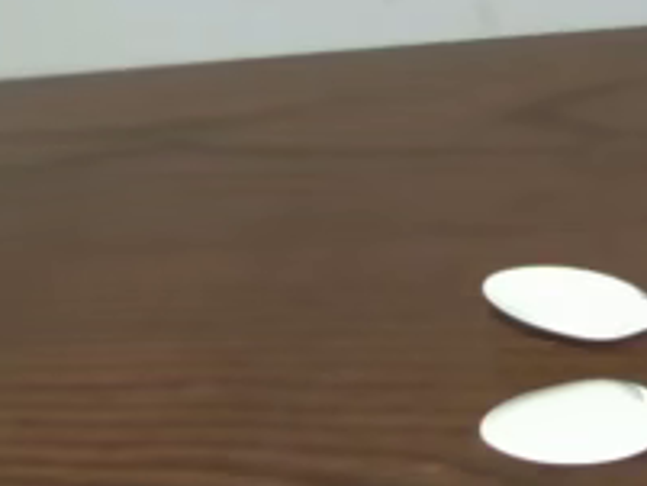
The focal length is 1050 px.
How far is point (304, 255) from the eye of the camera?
0.450m

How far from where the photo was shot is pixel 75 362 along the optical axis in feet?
1.371

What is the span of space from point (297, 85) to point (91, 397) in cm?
25.4

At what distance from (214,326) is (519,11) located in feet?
0.905

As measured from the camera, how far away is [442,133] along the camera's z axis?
1.693ft

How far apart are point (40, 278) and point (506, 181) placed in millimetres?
211

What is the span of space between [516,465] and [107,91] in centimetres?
39.5

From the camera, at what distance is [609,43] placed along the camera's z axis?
22.50 inches

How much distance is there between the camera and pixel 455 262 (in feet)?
1.393

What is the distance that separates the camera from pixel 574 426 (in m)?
0.334

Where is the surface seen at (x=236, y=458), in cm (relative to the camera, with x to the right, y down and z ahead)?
(-2.8, 7.2, 35.5)

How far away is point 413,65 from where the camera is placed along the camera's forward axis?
588 millimetres

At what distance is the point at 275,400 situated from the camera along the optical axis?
14.80 inches

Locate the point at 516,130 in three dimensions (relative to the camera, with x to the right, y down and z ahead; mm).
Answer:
(96, -55, 506)

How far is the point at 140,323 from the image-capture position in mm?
432

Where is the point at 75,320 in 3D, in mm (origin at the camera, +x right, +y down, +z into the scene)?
(-99, 31, 441)

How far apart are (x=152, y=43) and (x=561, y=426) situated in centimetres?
39.5

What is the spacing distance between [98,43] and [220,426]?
34.6 centimetres
